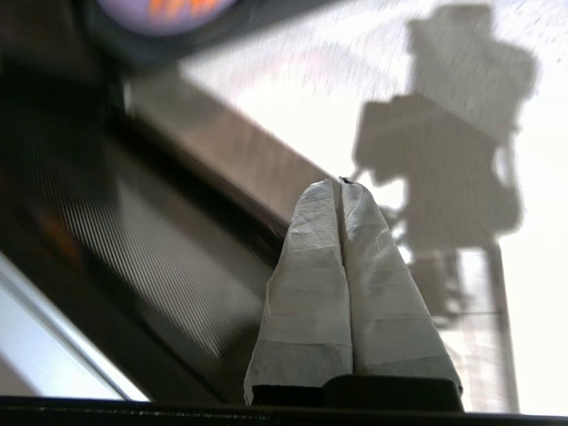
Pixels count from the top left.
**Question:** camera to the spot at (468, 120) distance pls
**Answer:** 33.9 centimetres.

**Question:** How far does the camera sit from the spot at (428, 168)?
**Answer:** 35.5 centimetres.

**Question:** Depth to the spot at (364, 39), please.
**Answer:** 36.5 centimetres.

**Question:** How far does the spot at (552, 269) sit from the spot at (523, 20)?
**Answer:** 22.0 centimetres.

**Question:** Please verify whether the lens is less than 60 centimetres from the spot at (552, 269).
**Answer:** Yes.

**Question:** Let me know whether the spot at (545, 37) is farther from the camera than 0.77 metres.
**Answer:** No.

